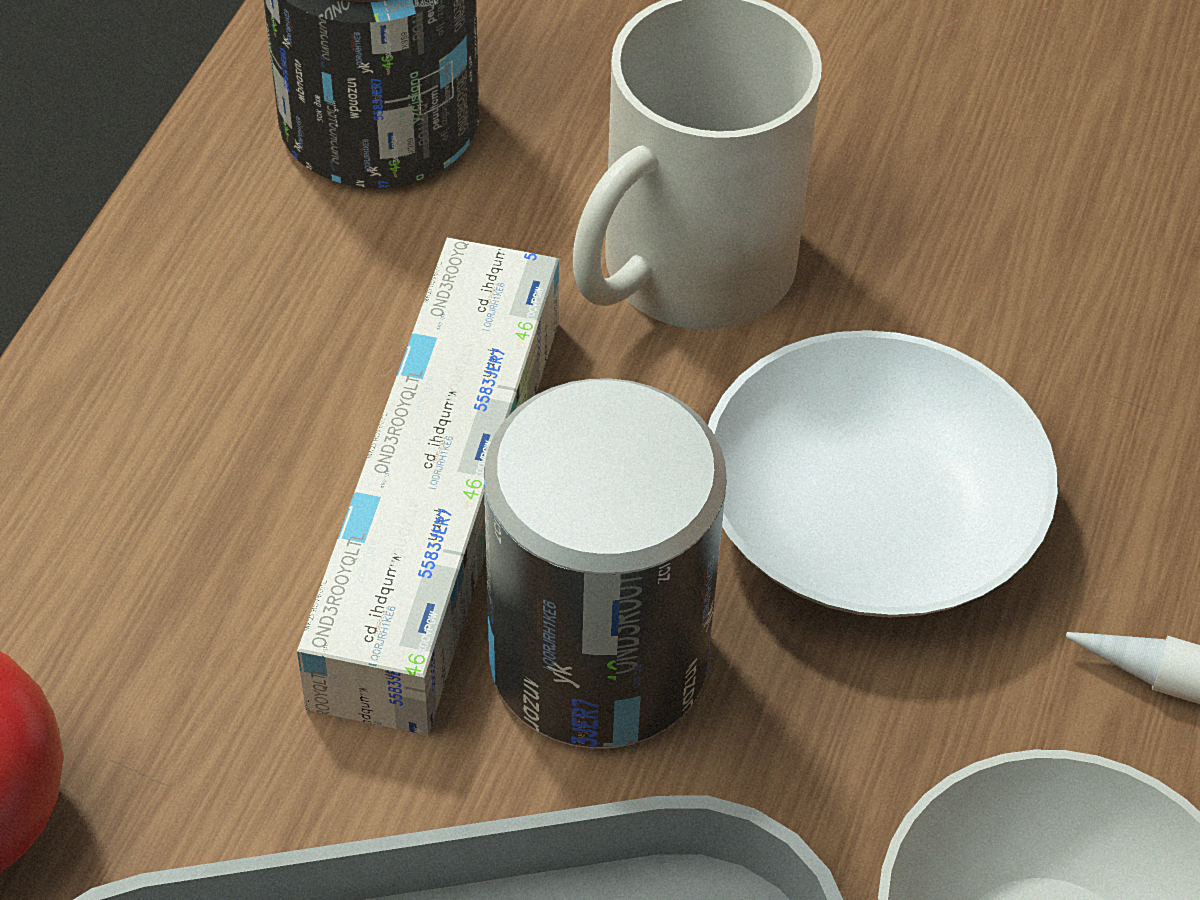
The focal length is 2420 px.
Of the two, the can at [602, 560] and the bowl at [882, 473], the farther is the bowl.
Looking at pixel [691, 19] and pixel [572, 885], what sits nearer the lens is pixel [572, 885].
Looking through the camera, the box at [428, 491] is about 0.816 m away.
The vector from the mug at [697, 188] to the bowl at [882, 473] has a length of 0.122 m.
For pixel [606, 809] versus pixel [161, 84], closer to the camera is pixel [606, 809].
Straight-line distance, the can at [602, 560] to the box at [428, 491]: 0.119 m.
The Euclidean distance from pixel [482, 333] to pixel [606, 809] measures 0.193 m.
